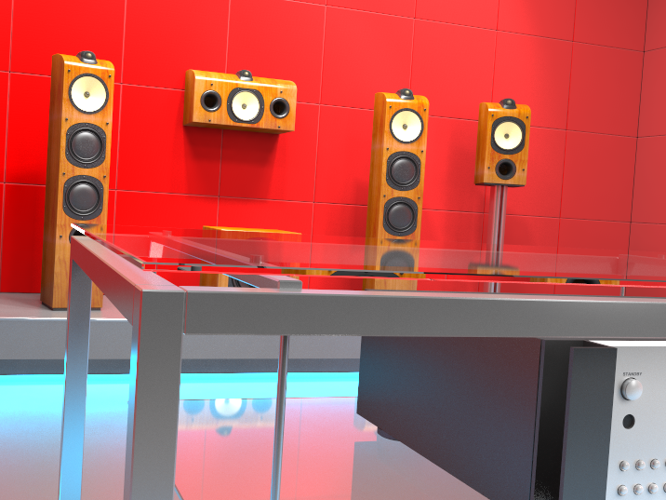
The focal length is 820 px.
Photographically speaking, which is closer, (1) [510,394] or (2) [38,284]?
(1) [510,394]

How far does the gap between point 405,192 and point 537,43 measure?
4.76 ft

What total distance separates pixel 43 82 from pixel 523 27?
2.58 meters

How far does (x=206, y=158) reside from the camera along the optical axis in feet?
13.1

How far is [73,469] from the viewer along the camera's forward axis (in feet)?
3.12

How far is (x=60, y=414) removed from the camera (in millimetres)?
2658

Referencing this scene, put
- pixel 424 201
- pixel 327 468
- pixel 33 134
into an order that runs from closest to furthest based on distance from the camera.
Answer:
pixel 327 468 < pixel 33 134 < pixel 424 201

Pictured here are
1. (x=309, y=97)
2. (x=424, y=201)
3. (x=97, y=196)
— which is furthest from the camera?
(x=424, y=201)

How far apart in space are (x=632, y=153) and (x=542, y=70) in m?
0.77

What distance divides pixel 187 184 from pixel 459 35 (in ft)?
5.55

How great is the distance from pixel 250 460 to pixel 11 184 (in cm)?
324

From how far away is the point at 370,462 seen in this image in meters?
0.81

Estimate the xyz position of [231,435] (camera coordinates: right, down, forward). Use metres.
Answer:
(-0.11, 0.20, 0.87)

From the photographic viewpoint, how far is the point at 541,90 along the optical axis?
184 inches

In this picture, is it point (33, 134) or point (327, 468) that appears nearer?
point (327, 468)

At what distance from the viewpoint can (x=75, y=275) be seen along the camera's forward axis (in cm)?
94

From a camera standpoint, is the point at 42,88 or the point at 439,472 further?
the point at 42,88

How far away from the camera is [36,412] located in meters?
2.67

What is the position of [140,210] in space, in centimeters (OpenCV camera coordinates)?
(-92, -19, 390)

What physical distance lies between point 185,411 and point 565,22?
4.29m

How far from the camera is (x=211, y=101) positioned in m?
3.99

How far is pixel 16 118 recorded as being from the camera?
12.0ft

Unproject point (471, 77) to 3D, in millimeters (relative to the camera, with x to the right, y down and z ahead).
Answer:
(747, -934, 4508)
